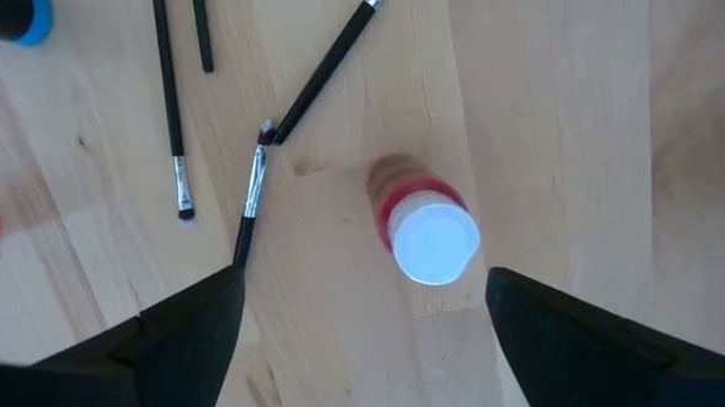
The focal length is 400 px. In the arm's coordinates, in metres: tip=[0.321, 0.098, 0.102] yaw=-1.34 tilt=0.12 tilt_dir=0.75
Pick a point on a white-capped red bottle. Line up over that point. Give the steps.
White-capped red bottle: pixel (429, 235)
Spot straight below the gripper: (364, 197)
Error right in the image: about 0.018 m
Error up in the image: about 0.009 m (measured parallel to the ground, though from here the point appears below the landing spot)
Image right, in the arm's axes = (cos(yaw), sin(yaw)) = (cos(-1.34), sin(-1.34)) = (0.229, -0.973)
Image up, in the arm's axes = (-sin(yaw), cos(yaw)) = (0.973, 0.229)
Move = error right * image right + error up * image up = 0.018 * (0.229, -0.973) + 0.009 * (0.973, 0.229) = (0.013, -0.015) m
New position = tip + move = (0.321, 0.098) + (0.013, -0.015) = (0.334, 0.083) m
Length of the move = sqrt(0.013^2 + (-0.015)^2) = 0.01985 m
Lined up before moving (within 0.02 m)? 0.01985 < 0.02, so yes
